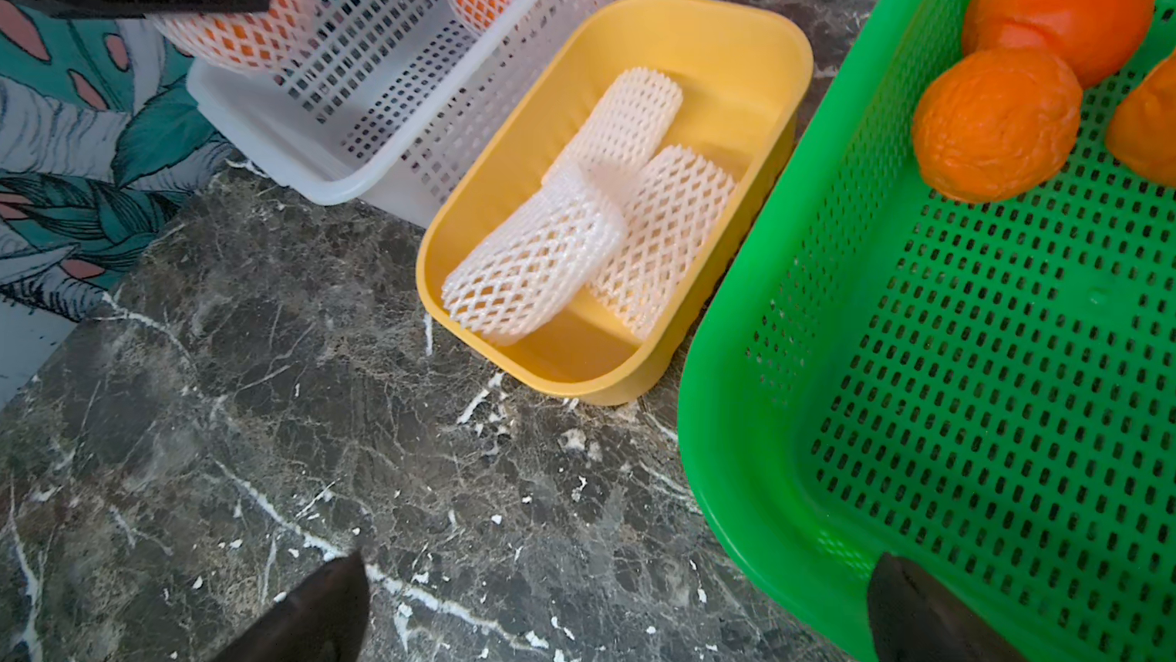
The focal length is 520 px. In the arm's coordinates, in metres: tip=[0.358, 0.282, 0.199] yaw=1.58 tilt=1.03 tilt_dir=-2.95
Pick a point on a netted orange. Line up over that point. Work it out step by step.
Netted orange: pixel (240, 34)
Going straight down, the gripper lands at: (723, 606)
Offset right in the image ≈ -0.213 m
Offset up in the image ≈ 0.242 m
Image right, in the arm's axes = (cos(yaw), sin(yaw)) = (cos(1.58), sin(1.58)) = (-0.009, 1.000)
Image up, in the arm's axes = (-sin(yaw), cos(yaw)) = (-1.000, -0.009)
Move = offset right × image right + offset up × image up = -0.213 × (-0.009, 1.000) + 0.242 × (-1.000, -0.009) = (-0.240, -0.215) m
Target = tip + move = (0.358, 0.282) + (-0.240, -0.215) = (0.118, 0.067) m
Distance to move = √((-0.240)² + (-0.215)²) = 0.322 m
Lined up before the move (within 0.02 m)? 0.322 ≥ 0.02, so no
